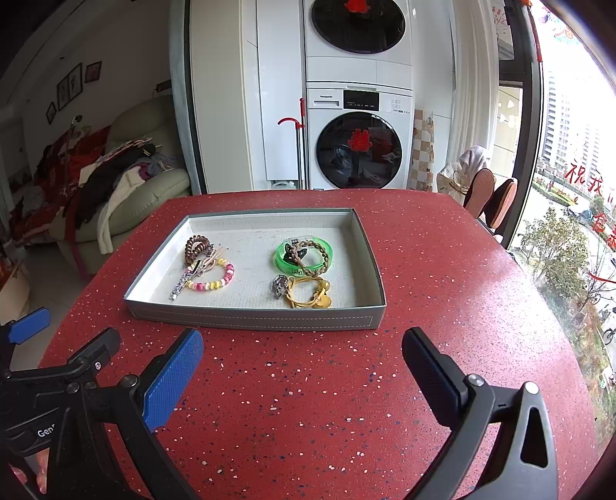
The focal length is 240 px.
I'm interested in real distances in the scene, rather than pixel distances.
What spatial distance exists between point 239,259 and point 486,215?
1.03 m

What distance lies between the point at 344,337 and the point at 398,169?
1.30 m

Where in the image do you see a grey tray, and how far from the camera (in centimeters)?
(254, 318), 21.9 centimeters

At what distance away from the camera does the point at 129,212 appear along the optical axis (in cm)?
83.7

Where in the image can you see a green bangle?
[285, 265]

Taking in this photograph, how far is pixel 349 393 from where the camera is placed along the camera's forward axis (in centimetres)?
17.7

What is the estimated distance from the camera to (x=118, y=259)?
0.36 m

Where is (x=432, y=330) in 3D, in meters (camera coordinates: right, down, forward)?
(0.142, 0.074, 0.220)

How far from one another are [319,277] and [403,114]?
125.6 cm

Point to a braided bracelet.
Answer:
(312,250)

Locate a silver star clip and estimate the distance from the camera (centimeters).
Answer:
(179, 287), 27.6 centimeters

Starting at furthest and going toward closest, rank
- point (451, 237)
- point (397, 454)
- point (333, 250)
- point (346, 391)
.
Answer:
point (451, 237)
point (333, 250)
point (346, 391)
point (397, 454)

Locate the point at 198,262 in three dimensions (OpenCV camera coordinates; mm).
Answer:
(-140, 0, 299)

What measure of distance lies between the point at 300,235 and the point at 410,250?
0.17 meters

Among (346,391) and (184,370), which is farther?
(346,391)

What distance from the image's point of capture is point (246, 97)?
87.2cm

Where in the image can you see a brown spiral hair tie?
(196, 248)

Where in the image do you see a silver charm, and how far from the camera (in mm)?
(280, 286), 267 mm

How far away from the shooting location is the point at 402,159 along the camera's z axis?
47.23 inches

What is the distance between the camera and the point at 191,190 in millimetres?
1203

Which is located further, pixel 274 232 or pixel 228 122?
pixel 228 122

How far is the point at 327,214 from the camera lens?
0.38 m

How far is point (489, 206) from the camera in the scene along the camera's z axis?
2.453ft
